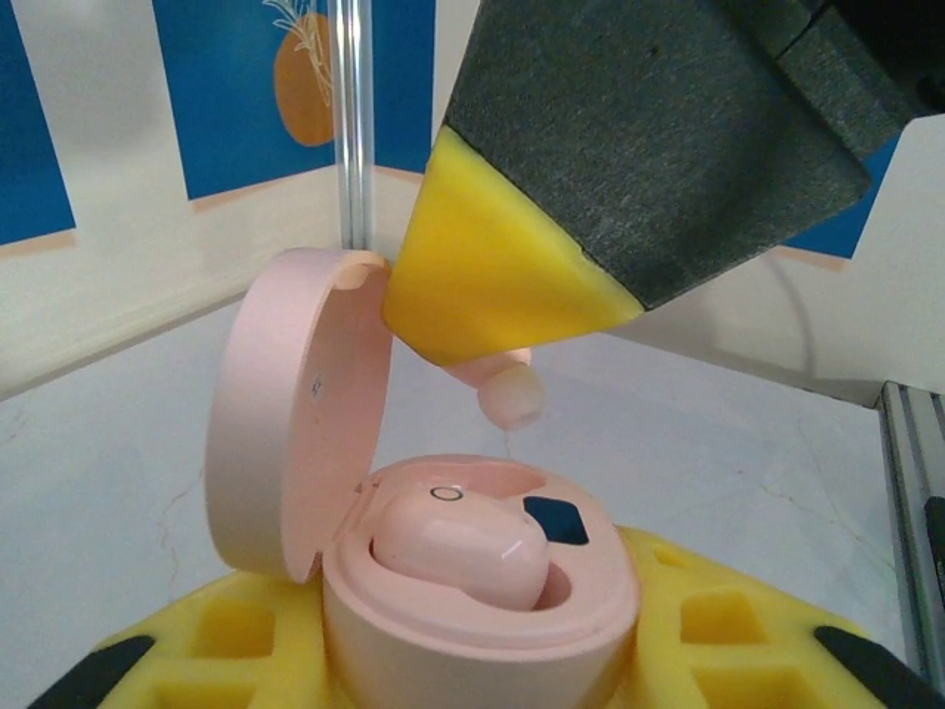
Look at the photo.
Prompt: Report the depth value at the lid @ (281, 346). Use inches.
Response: Roughly 2.1 in.

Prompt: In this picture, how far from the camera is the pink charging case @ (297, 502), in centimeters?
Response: 6.0 cm.

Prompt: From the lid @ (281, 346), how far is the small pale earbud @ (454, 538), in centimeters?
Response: Roughly 2.9 cm.

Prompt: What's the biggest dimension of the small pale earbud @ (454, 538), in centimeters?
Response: Best guess, 2.0 cm.

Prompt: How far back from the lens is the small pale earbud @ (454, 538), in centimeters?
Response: It's roughly 6.5 cm from the lens.

